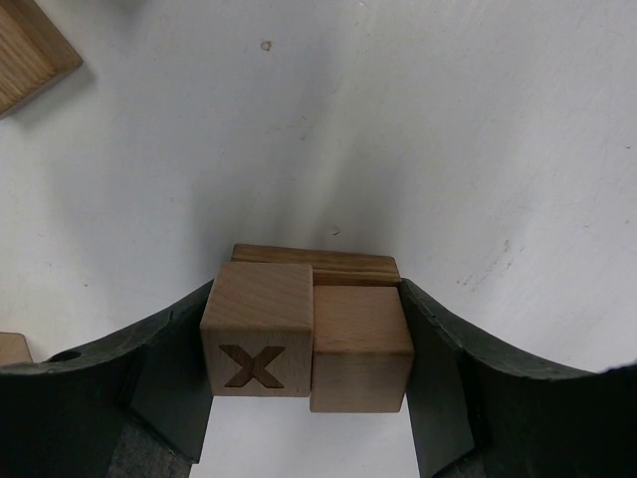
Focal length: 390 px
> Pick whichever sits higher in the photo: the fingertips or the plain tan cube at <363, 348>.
the fingertips
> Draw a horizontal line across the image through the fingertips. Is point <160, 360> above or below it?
below
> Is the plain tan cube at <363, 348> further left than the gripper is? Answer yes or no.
no
